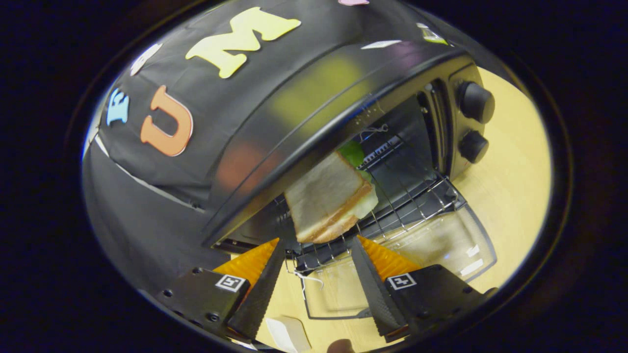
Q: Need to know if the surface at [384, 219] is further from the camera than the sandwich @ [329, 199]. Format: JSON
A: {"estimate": true}
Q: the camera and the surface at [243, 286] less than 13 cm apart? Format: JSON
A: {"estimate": true}
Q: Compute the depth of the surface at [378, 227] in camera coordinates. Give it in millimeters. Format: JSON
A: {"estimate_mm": 186}
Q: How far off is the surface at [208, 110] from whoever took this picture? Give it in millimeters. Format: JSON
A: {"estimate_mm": 415}
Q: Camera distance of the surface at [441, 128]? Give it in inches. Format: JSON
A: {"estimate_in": 3.5}
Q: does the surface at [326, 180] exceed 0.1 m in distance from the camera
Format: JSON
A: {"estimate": true}
